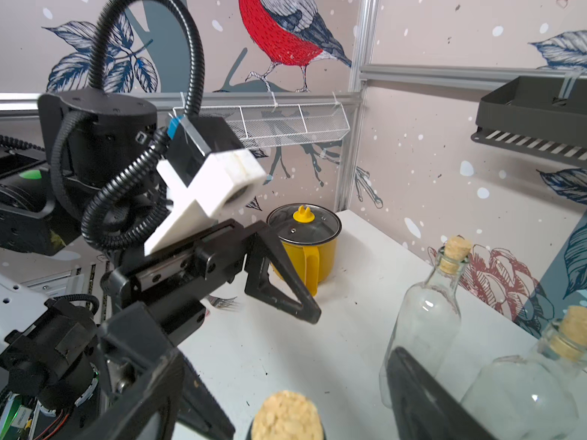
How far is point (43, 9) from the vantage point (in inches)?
16.17

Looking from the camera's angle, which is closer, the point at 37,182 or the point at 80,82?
the point at 37,182

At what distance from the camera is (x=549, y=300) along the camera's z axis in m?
0.510

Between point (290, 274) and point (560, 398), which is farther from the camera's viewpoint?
point (560, 398)

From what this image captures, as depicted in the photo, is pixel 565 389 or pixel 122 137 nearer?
pixel 122 137

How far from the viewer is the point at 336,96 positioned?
27.83 inches

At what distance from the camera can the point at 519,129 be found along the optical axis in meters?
0.366

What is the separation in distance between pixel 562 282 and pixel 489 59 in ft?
1.380

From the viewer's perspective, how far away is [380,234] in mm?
788

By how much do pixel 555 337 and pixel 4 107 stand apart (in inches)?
30.33

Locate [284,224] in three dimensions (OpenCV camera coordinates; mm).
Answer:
(-20, 10, 567)

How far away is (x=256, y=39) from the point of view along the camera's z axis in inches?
23.31

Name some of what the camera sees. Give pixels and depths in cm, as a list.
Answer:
- cork (286, 418): 8.2 cm

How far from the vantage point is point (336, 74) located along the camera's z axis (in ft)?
2.401

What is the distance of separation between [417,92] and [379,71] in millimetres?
113

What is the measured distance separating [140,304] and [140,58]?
0.551 m

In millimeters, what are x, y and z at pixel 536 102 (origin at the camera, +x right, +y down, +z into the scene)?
(401, -181, 427)

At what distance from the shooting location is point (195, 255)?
0.569 ft
